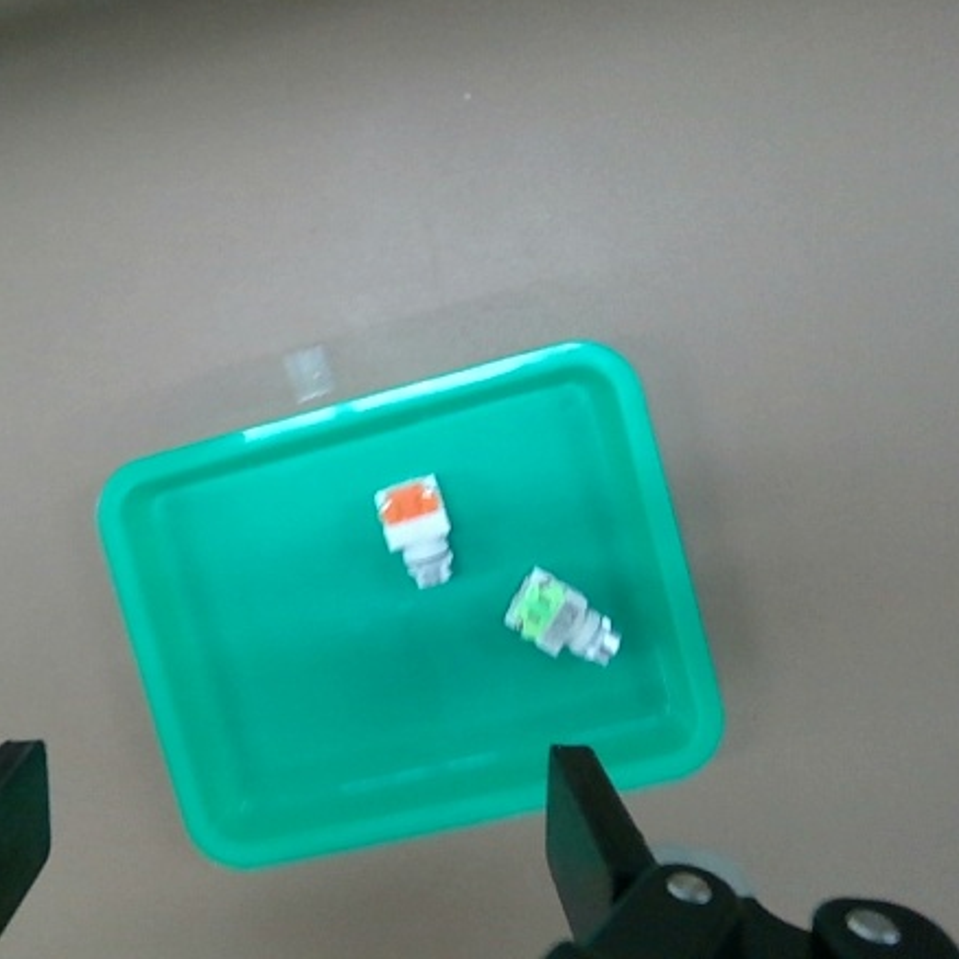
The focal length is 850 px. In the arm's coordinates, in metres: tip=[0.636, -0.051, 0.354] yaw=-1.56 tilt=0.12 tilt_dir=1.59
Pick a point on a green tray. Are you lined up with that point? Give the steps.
Green tray: at (340, 708)
Where the gripper would land: (407, 493)
Offset right in the image ≈ -0.046 m
Offset up in the image ≈ -0.140 m
Image right, in the arm's axes = (cos(yaw), sin(yaw)) = (cos(-1.56), sin(-1.56)) = (0.011, -1.000)
Image up, in the arm's axes = (-sin(yaw), cos(yaw)) = (1.000, 0.011)
Move = offset right * image right + offset up * image up = -0.046 * (0.011, -1.000) + (-0.140) * (1.000, 0.011) = (-0.141, 0.044) m
Target = tip + move = (0.636, -0.051) + (-0.141, 0.044) = (0.495, -0.007) m
Length of the move = sqrt((-0.141)^2 + 0.044^2) = 0.148 m
Lined up (within 0.02 m)? 0.148 >= 0.02, so no
